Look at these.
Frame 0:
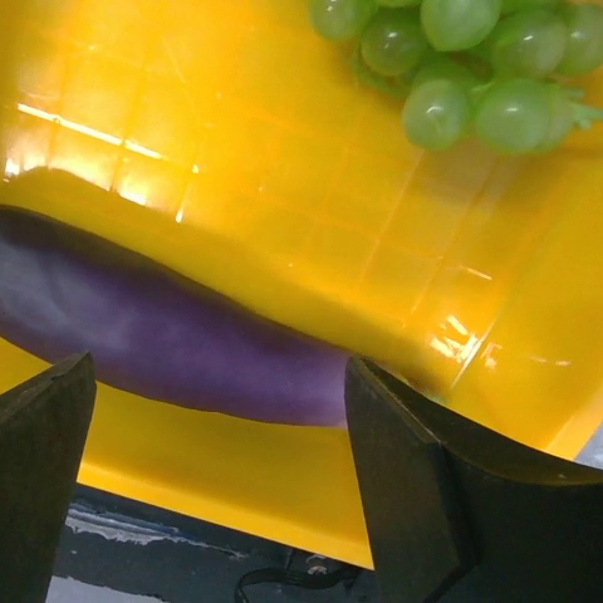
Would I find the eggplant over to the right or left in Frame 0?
left
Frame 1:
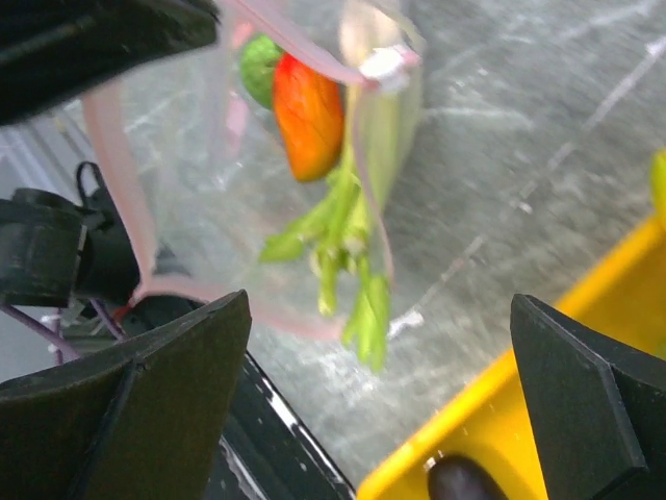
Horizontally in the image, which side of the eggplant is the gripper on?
left
